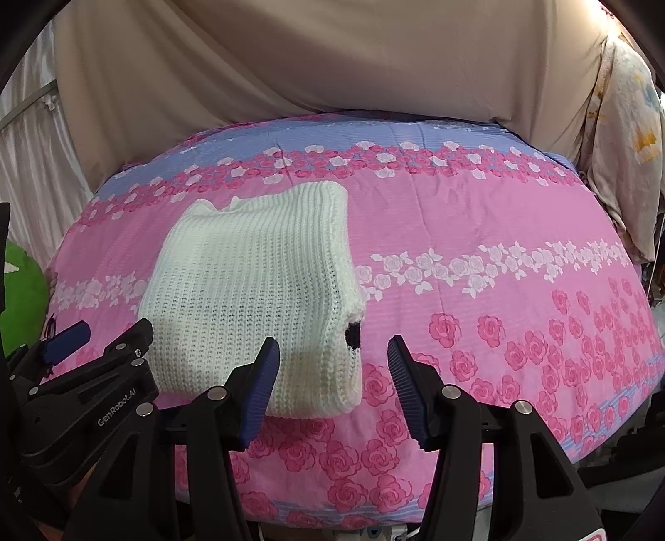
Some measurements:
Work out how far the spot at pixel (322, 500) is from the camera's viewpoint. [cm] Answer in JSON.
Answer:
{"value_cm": 15.6}
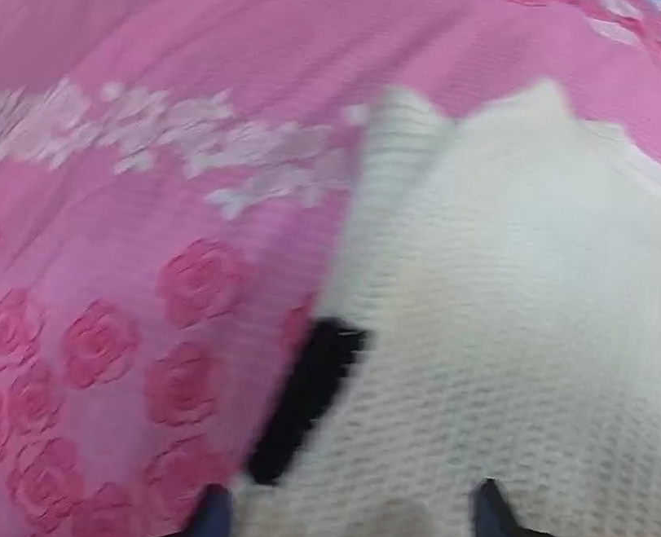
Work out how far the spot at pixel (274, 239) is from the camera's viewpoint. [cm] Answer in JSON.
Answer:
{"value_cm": 20.6}
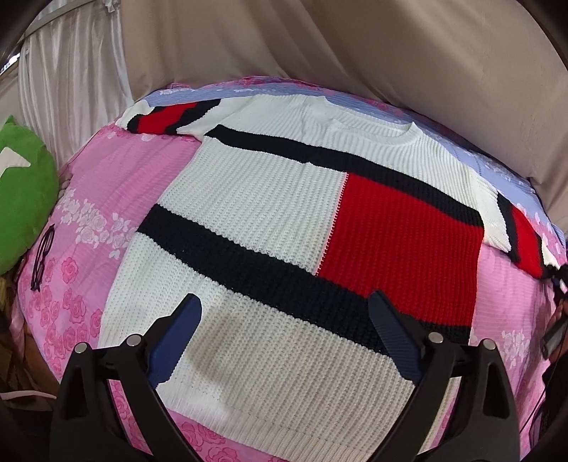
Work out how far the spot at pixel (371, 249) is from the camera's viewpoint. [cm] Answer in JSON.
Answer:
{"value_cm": 22.1}
